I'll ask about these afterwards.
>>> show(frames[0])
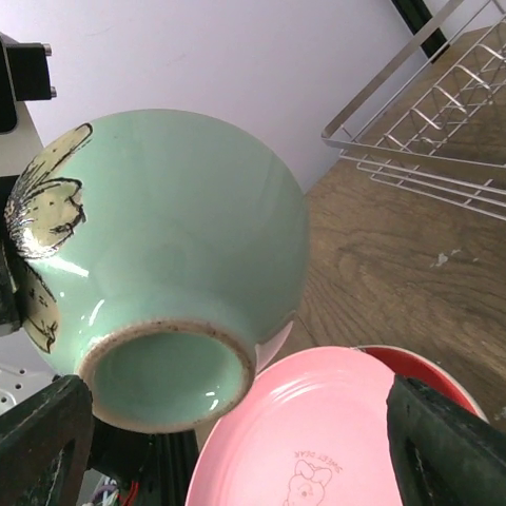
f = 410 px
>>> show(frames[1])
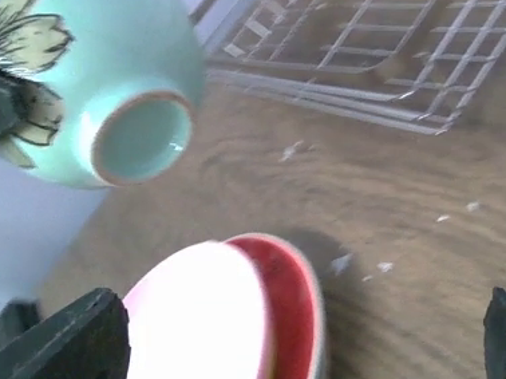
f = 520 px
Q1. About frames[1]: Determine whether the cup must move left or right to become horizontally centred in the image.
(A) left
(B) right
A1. (B)

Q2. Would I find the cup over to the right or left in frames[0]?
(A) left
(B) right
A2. (A)

